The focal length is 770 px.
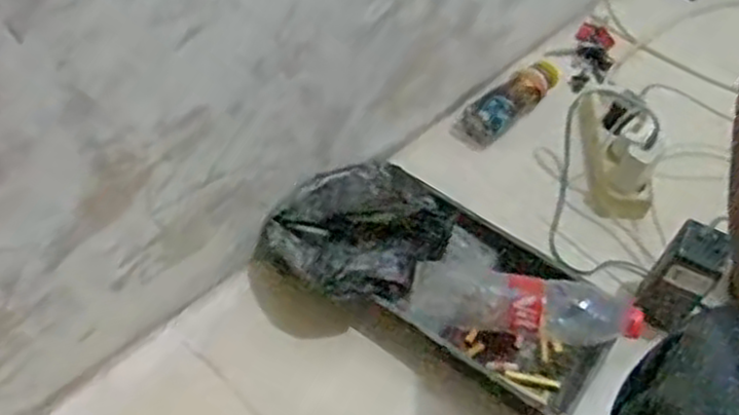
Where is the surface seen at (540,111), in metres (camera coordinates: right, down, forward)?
(0.225, -0.127, 1.022)

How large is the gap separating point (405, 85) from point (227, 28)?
0.342 meters

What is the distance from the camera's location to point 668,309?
2.631 feet

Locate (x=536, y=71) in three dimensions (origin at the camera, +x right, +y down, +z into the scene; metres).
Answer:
(0.221, -0.180, 1.025)

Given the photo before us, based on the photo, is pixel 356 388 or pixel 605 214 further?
pixel 605 214

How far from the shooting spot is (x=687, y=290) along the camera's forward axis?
785 mm

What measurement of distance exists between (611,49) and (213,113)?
697mm

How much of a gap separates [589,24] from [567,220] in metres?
0.357

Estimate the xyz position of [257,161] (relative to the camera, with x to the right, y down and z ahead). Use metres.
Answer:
(-0.109, -0.045, 0.752)

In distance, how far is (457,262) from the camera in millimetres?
806

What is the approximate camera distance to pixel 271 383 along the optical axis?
80.9 centimetres

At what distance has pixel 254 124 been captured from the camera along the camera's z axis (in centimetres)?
70.5

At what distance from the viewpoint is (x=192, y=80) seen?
611 mm

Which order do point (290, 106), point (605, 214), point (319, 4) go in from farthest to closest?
1. point (605, 214)
2. point (290, 106)
3. point (319, 4)

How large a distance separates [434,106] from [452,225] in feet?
0.608

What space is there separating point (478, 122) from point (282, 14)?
40.8cm

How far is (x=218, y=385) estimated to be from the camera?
79.5 centimetres

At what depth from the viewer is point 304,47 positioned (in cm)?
67.9

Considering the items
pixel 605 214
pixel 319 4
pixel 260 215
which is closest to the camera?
pixel 319 4

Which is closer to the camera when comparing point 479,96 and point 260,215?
point 260,215

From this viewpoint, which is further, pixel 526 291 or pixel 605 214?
pixel 605 214

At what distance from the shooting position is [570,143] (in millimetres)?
986

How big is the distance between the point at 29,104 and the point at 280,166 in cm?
30.6
